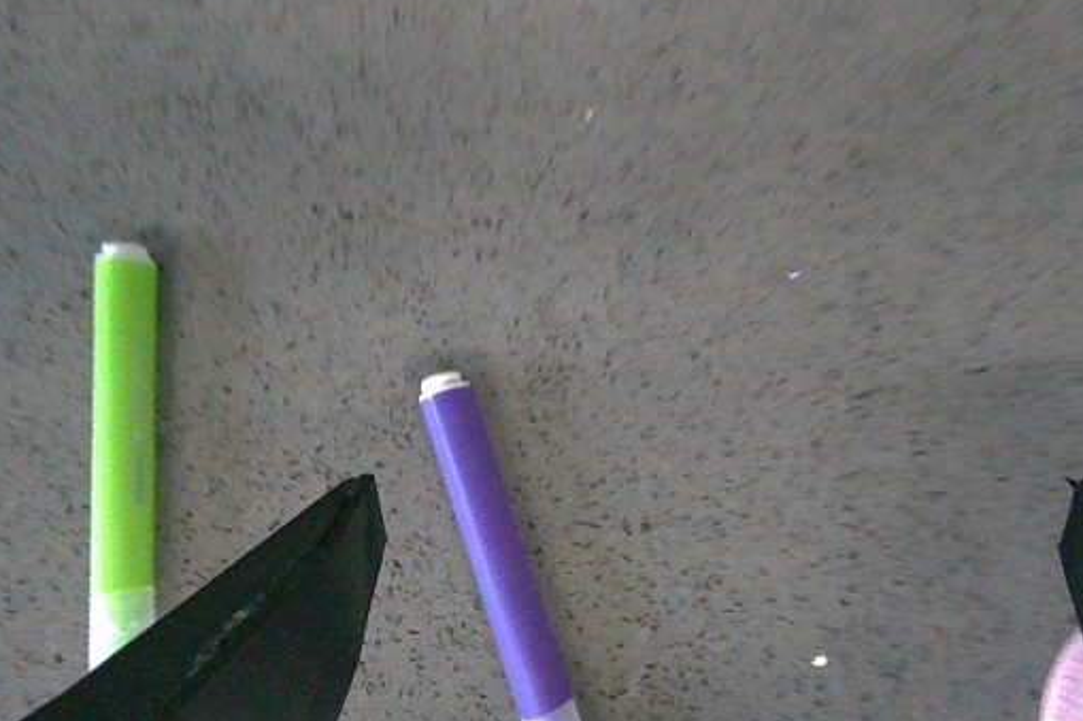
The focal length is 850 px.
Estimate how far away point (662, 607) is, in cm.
24.7
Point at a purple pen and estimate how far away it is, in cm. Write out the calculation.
Location: (539, 681)
Edge pixels: (486, 613), (538, 596)
Apparent size = sqrt((538 - 486)**2 + (613 - 596)**2) = 55 px
Physical size ~ 1.5 cm
Depth = focal length * physical size / apparent size = 850 * 1.5 / 55 = 23.2 cm
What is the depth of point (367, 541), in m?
0.096
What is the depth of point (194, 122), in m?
0.267
